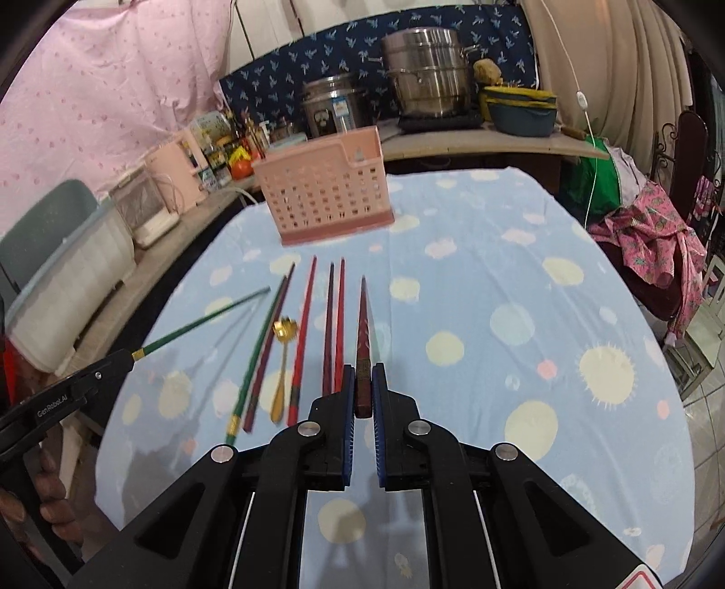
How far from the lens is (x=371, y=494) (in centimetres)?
16.5

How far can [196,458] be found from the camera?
0.20 m

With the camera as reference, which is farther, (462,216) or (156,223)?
(156,223)

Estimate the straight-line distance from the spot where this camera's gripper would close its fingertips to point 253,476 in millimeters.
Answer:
76

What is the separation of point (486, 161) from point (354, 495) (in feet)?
2.73

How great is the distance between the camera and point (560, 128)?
63.2cm

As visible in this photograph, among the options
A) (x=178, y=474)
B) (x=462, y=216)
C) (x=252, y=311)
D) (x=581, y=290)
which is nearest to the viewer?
(x=178, y=474)

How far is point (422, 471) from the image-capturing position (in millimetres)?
63

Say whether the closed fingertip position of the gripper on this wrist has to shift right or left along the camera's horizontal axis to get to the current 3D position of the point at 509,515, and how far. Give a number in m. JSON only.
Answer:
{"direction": "right", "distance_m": 0.032}

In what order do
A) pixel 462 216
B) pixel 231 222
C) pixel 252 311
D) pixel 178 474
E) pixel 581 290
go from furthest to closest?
pixel 231 222
pixel 462 216
pixel 252 311
pixel 581 290
pixel 178 474

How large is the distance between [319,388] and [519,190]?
46.5 cm

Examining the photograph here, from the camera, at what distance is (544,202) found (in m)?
0.38

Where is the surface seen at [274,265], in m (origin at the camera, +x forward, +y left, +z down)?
(0.398, 0.132, -0.058)

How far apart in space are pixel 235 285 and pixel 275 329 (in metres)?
0.15

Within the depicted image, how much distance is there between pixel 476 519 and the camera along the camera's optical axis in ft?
0.14

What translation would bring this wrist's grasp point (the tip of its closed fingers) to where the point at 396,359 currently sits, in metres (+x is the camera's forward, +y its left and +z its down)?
(0.115, -0.027, 0.012)

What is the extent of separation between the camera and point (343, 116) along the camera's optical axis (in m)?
0.83

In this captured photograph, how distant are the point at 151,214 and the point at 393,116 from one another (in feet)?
3.48

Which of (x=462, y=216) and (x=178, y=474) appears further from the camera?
(x=462, y=216)

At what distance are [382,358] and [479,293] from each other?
0.398ft

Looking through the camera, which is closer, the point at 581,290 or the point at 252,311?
the point at 581,290

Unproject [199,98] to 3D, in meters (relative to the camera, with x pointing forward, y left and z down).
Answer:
(0.859, 0.760, -0.949)

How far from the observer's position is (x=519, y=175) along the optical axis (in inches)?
18.87

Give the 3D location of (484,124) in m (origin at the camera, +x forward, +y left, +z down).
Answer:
(0.759, -0.413, -0.620)

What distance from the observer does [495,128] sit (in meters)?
0.71

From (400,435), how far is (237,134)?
1.36 metres

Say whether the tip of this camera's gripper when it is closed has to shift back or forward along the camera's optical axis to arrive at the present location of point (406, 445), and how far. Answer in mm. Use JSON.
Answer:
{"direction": "back", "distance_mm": 57}
